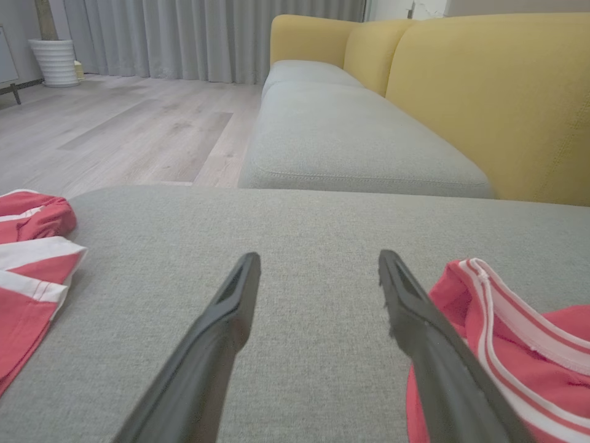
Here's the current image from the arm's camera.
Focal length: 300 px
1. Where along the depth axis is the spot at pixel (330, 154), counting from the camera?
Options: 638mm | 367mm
638mm
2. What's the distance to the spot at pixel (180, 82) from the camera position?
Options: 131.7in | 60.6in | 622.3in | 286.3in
131.7in
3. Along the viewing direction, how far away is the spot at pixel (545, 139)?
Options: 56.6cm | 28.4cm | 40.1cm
56.6cm
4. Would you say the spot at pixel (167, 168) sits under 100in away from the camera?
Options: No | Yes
Yes
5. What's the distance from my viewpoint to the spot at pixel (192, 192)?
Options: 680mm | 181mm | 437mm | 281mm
437mm
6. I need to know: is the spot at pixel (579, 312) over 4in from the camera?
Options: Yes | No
Yes
